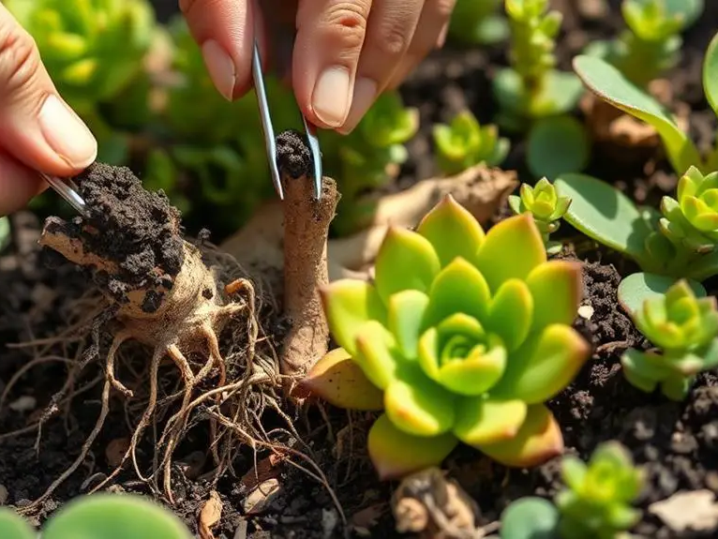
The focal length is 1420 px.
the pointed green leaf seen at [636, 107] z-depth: 36.9 centimetres
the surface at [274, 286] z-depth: 39.5 centimetres
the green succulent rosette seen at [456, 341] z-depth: 32.8 centimetres
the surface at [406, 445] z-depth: 32.6 centimetres
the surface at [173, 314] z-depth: 36.0 centimetres
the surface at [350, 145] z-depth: 43.2 centimetres
